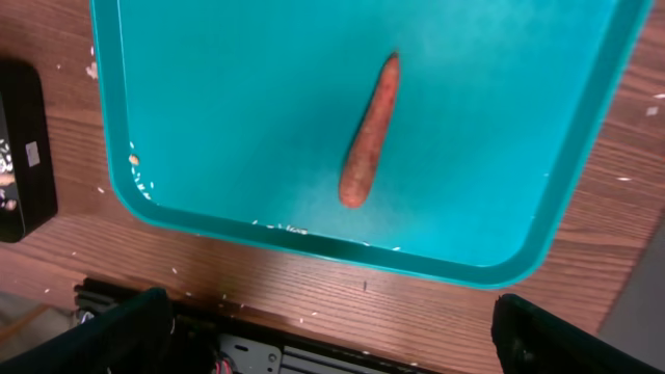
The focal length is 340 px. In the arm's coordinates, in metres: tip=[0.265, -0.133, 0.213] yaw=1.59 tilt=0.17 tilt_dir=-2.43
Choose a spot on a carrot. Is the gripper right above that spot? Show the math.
Carrot: pixel (358, 172)
Spot straight below the gripper: (359, 156)
Error right in the image ≈ 0.001 m
Error up in the image ≈ -0.014 m
Image right, in the arm's axes = (cos(yaw), sin(yaw)) = (cos(1.59), sin(1.59)) = (-0.019, 1.000)
Image up, in the arm's axes = (-sin(yaw), cos(yaw)) = (-1.000, -0.019)
Move = error right * image right + error up * image up = 0.001 * (-0.019, 1.000) + (-0.014) * (-1.000, -0.019) = (0.014, 0.001) m
Target = tip + move = (0.265, -0.133) + (0.014, 0.001) = (0.279, -0.132) m
Distance to move = sqrt(0.014^2 + 0.001^2) = 0.014 m
Lined up (within 0.02 m)? 0.014 < 0.02, so yes
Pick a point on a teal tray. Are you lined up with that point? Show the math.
Teal tray: pixel (239, 78)
Spot straight below the gripper: (359, 156)
Error right in the image ≈ -0.106 m
Error up in the image ≈ 0.058 m
Image right, in the arm's axes = (cos(yaw), sin(yaw)) = (cos(1.59), sin(1.59)) = (-0.019, 1.000)
Image up, in the arm's axes = (-sin(yaw), cos(yaw)) = (-1.000, -0.019)
Move = error right * image right + error up * image up = -0.106 * (-0.019, 1.000) + 0.058 * (-1.000, -0.019) = (-0.056, -0.107) m
Target = tip + move = (0.265, -0.133) + (-0.056, -0.107) = (0.209, -0.240) m
Distance to move = sqrt((-0.056)^2 + (-0.107)^2) = 0.121 m
Lined up (within 0.02 m)? 0.121 >= 0.02, so no
